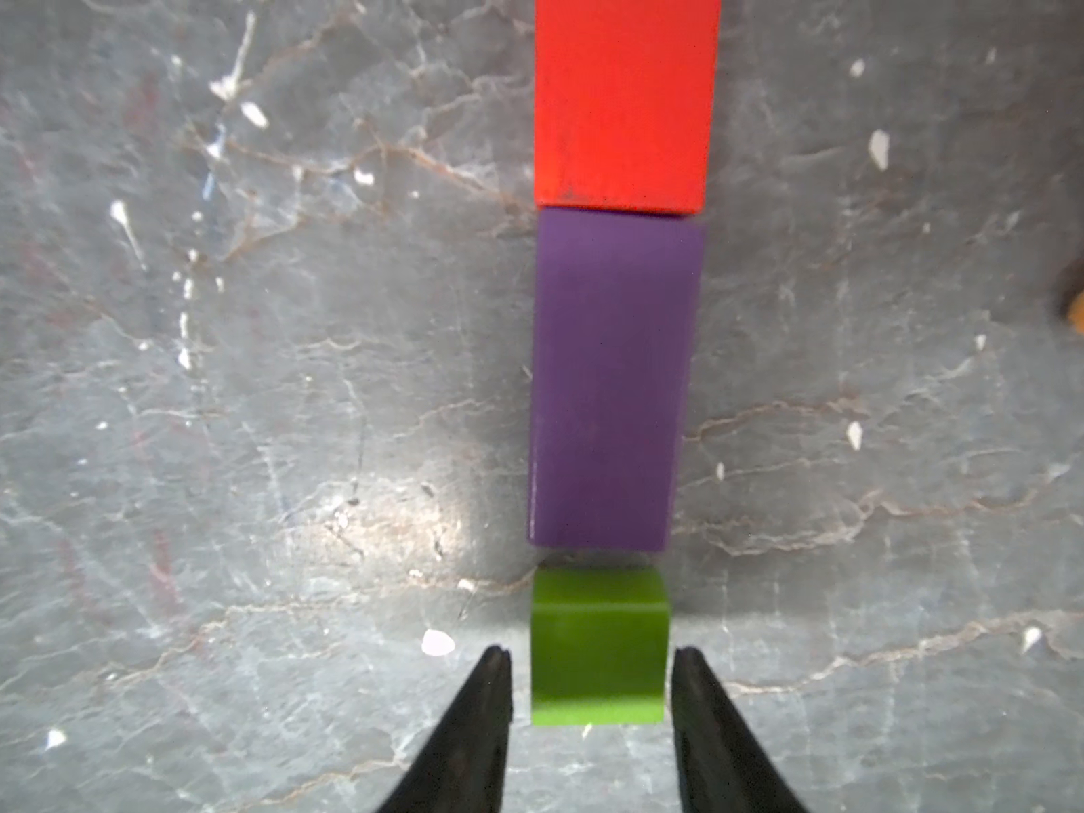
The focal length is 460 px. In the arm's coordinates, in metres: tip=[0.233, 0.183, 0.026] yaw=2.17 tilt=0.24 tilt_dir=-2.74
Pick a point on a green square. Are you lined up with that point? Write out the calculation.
Green square: at (595, 633)
Going straight down, the gripper lands at: (604, 662)
Offset right in the image ≈ -0.002 m
Offset up in the image ≈ 0.005 m
Image right, in the arm's axes = (cos(yaw), sin(yaw)) = (cos(2.17), sin(2.17)) = (-0.564, 0.826)
Image up, in the arm's axes = (-sin(yaw), cos(yaw)) = (-0.826, -0.564)
Move = offset right × image right + offset up × image up = -0.002 × (-0.564, 0.826) + 0.005 × (-0.826, -0.564) = (-0.003, -0.004) m
Target = tip + move = (0.233, 0.183) + (-0.003, -0.004) = (0.230, 0.179) m
Length of the move = √((-0.003)² + (-0.004)²) = 0.005 m
Lined up (within 0.02 m)? 0.005 < 0.02, so yes
